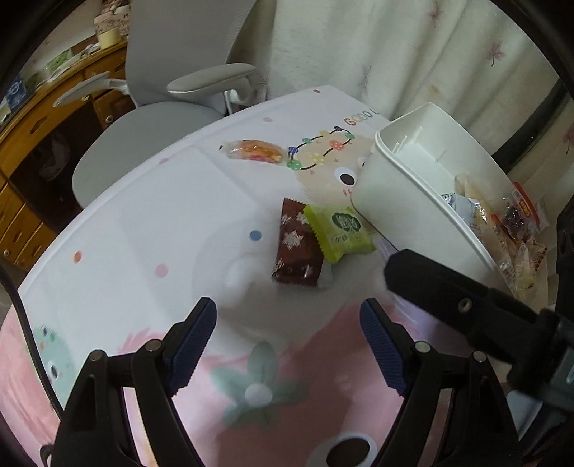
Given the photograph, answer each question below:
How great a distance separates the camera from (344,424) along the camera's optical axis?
136 millimetres

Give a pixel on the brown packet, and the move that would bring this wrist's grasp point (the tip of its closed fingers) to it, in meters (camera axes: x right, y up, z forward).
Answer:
[296, 252], offset (0.008, 0.028, 0.042)

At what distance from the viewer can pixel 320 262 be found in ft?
0.567

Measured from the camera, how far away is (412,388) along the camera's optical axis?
0.053m

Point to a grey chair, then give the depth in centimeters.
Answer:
[179,111], 54.9 centimeters

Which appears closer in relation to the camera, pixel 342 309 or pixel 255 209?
pixel 342 309

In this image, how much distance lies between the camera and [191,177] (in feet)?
0.707

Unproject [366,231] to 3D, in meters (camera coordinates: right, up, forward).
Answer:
(0.077, 0.011, 0.202)

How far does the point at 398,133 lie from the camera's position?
216 millimetres

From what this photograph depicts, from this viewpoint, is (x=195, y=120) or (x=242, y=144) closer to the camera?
(x=242, y=144)

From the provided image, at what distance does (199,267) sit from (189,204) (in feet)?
0.220

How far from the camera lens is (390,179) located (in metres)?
0.160

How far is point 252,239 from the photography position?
196 millimetres

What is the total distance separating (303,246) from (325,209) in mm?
34

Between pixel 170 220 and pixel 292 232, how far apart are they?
0.118 metres

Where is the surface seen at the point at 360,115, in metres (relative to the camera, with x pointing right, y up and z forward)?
(0.129, 0.224, 0.324)

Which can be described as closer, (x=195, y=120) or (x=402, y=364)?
(x=402, y=364)

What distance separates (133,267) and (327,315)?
0.587 ft

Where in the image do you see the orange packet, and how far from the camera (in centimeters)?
(255,151), 22.4 centimeters

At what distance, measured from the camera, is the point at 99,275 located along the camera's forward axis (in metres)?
0.155
